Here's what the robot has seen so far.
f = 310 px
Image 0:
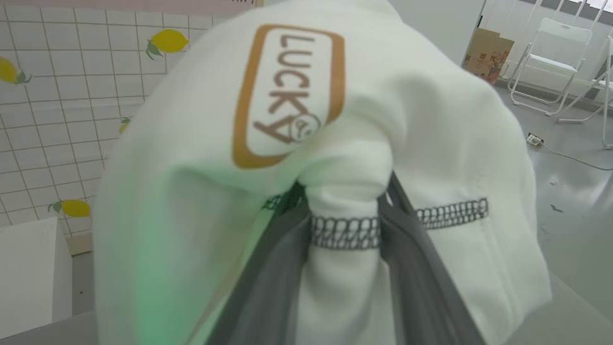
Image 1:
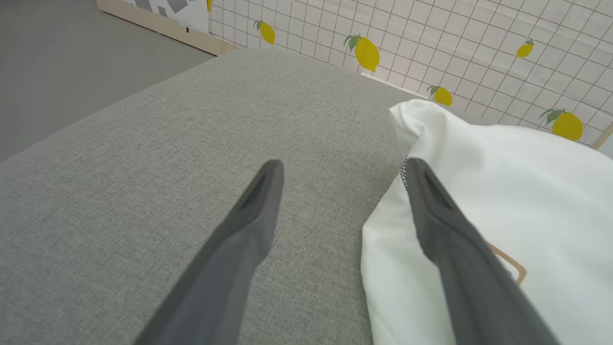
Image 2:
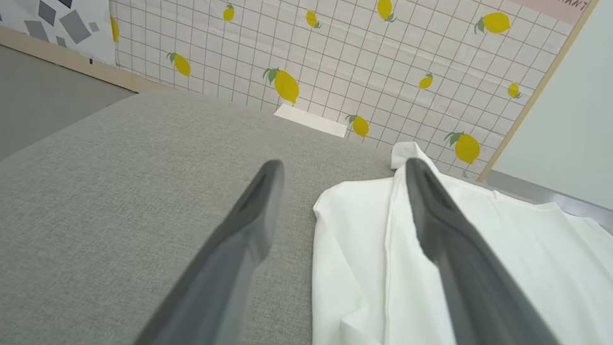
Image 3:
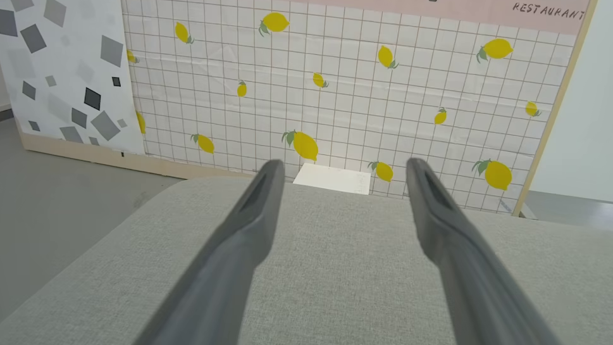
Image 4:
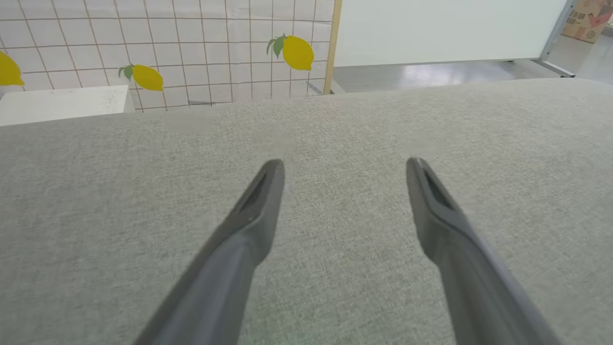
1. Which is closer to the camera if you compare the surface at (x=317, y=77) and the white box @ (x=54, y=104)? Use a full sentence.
Comparing how far the surface at (x=317, y=77) and the white box @ (x=54, y=104) are from the camera, the nearer is the white box @ (x=54, y=104).
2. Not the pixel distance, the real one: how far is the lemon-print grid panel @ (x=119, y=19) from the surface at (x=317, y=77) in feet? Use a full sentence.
A straight line from the lemon-print grid panel @ (x=119, y=19) to the surface at (x=317, y=77) would be 1.4ft long.
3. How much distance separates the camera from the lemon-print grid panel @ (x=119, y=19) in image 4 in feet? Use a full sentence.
The distance between the lens and the lemon-print grid panel @ (x=119, y=19) in image 4 is 1.9ft.
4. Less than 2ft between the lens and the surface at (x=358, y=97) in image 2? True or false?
false
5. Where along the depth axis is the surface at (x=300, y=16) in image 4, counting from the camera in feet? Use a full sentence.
Measured from the camera, the surface at (x=300, y=16) in image 4 is 2.2ft away.
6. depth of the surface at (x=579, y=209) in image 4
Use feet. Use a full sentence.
The camera sees the surface at (x=579, y=209) in image 4 at a depth of 0.6ft.
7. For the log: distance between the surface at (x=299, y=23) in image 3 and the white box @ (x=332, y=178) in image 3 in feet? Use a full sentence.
A string stretched from the surface at (x=299, y=23) in image 3 to the white box @ (x=332, y=178) in image 3 would measure 1.4ft.
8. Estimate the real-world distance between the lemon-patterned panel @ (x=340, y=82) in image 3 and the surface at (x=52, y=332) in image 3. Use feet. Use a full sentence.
The straight-line distance between the lemon-patterned panel @ (x=340, y=82) in image 3 and the surface at (x=52, y=332) in image 3 is 2.5ft.
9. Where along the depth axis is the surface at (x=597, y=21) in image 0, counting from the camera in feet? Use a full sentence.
The surface at (x=597, y=21) in image 0 lies at roughly 8.5ft from the camera.
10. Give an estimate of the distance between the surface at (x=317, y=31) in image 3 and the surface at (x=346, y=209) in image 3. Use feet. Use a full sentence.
The Euclidean distance from the surface at (x=317, y=31) in image 3 to the surface at (x=346, y=209) in image 3 measures 1.9ft.
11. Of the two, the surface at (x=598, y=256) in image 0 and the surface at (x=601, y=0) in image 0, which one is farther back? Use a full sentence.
Of the surface at (x=598, y=256) in image 0 and the surface at (x=601, y=0) in image 0, the more distant from the viewpoint is the surface at (x=601, y=0) in image 0.
